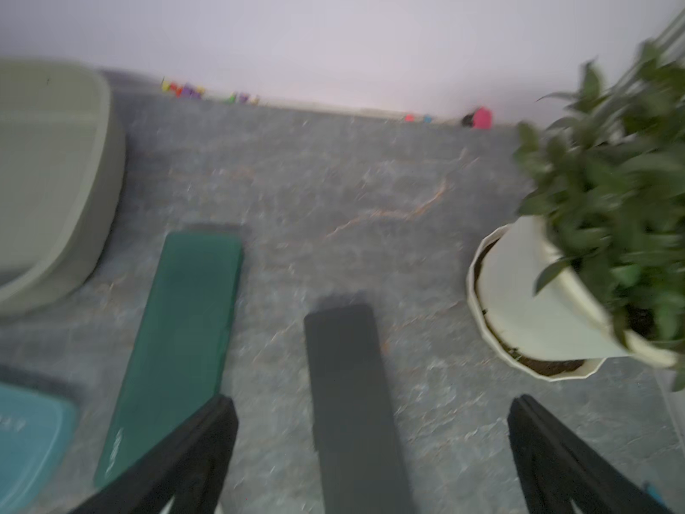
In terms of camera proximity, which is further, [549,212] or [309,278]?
[309,278]

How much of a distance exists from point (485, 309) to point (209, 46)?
0.434m

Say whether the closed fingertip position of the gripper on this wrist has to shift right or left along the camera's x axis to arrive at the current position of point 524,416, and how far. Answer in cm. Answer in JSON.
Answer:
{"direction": "right", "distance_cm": 4.5}

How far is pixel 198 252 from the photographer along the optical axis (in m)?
0.298

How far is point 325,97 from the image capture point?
0.421 m

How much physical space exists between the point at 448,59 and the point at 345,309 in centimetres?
33.8

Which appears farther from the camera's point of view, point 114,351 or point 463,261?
point 463,261

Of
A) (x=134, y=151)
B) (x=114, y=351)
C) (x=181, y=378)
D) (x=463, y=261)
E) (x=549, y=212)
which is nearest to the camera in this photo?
(x=549, y=212)

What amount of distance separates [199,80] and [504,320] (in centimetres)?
47.1

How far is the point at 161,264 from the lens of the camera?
0.960 ft

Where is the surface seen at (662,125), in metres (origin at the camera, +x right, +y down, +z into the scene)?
(0.179, -0.068, 0.142)

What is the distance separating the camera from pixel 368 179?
37.3cm

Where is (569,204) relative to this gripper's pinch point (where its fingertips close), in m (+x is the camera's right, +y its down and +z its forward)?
(0.127, -0.078, 0.065)

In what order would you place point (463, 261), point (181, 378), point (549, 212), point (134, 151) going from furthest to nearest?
point (134, 151)
point (463, 261)
point (181, 378)
point (549, 212)

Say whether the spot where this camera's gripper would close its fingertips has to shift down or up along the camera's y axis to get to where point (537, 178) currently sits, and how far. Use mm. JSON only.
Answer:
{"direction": "up", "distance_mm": 97}

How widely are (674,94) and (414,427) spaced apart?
11.41 inches

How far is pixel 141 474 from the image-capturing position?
0.225 feet

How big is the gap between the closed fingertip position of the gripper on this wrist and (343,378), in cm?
19.2

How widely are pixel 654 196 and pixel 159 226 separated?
40.7 centimetres

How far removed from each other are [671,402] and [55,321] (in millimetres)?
624

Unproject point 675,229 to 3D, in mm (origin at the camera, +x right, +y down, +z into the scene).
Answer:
(182, -14, 140)

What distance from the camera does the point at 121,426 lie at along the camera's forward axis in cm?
24.3

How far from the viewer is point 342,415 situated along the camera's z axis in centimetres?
26.9

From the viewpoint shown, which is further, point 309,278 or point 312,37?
point 312,37

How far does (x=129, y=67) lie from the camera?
0.401 metres

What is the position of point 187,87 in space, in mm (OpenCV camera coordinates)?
(-212, -219, 415)

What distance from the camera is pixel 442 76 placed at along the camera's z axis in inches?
15.38
